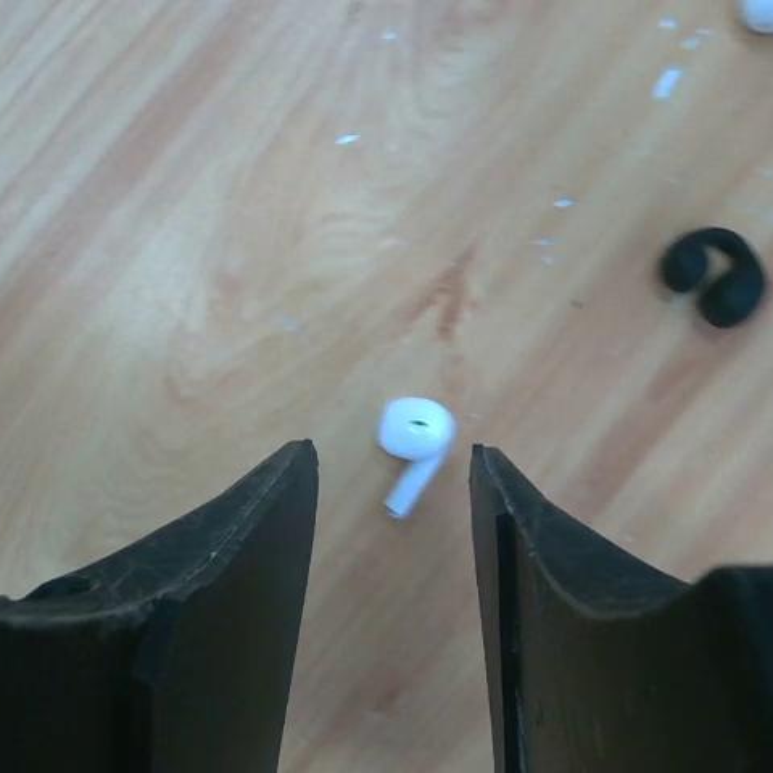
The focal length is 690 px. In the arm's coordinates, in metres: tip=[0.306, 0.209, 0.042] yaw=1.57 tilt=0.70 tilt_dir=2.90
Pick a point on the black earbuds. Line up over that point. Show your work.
Black earbuds: at (717, 274)
Spot straight below the gripper: (375, 433)
Error right in the picture: about 0.088 m
Error up in the picture: about 0.038 m
Picture right, in the arm's axes = (cos(yaw), sin(yaw)) = (cos(1.57), sin(1.57)) = (0.001, 1.000)
Picture up, in the arm's axes = (-sin(yaw), cos(yaw)) = (-1.000, 0.001)
Move = error right * picture right + error up * picture up = 0.088 * (0.001, 1.000) + 0.038 * (-1.000, 0.001) = (-0.038, 0.088) m
Goal = tip + move = (0.306, 0.209) + (-0.038, 0.088) = (0.268, 0.297) m
Distance to move = sqrt((-0.038)^2 + 0.088^2) = 0.096 m
Lined up to begin with (within 0.02 m)? 0.096 >= 0.02, so no
